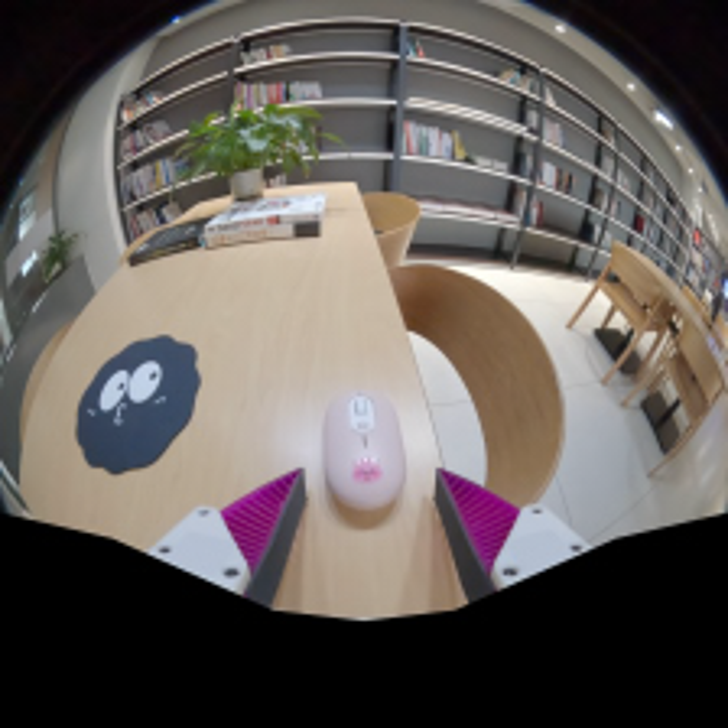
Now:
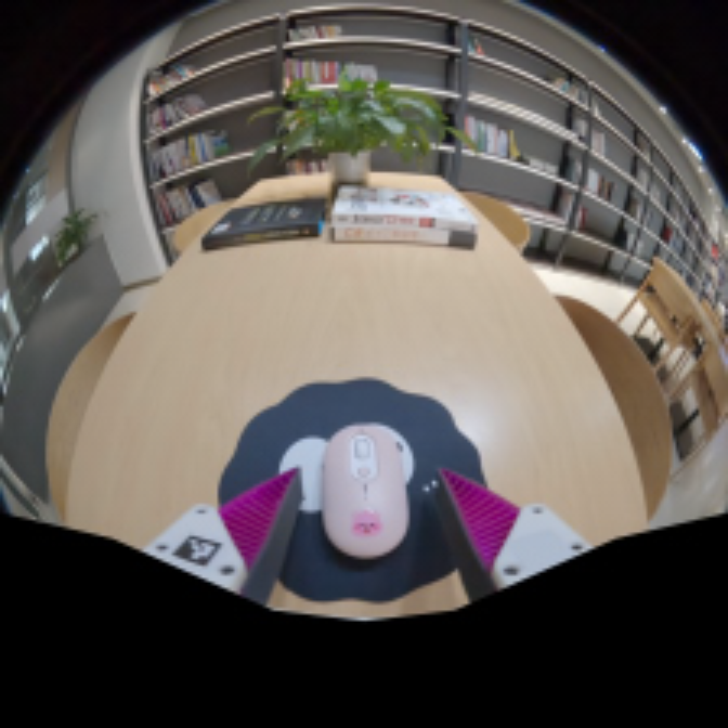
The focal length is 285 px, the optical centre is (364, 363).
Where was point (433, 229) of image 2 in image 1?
[280, 224]
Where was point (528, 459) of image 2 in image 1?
[245, 390]
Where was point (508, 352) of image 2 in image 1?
[282, 309]
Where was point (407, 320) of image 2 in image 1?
[215, 295]
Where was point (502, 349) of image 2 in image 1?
[277, 308]
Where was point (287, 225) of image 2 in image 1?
[178, 241]
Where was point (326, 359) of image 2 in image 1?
[153, 326]
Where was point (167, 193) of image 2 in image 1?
[137, 215]
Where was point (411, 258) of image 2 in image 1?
[253, 251]
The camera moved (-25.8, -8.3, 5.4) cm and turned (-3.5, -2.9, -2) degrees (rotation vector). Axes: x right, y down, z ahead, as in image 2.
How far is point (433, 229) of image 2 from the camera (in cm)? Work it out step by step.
Match in image 1: (280, 224)
Lens distortion: too large to triangulate
Depth ≈ 45.5 cm
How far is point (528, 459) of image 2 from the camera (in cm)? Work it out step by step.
Match in image 1: (245, 390)
Lens distortion: too large to triangulate
Depth ≈ 22.2 cm
